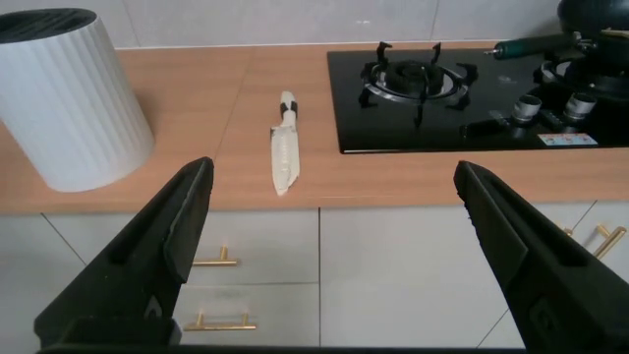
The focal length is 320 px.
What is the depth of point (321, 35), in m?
0.821
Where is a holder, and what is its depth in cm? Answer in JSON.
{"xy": [68, 98], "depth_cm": 35.6}
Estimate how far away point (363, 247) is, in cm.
50.7
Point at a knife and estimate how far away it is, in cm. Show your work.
Location: (285, 152)
Edges: (270, 143), (298, 143)
Size in the image = 298 - 270 = 28 px
Physical size ≈ 3.9 cm
Depth = focal length * physical size / size in the image = 320 * 3.9 / 28 = 44.6 cm
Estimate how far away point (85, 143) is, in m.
0.388
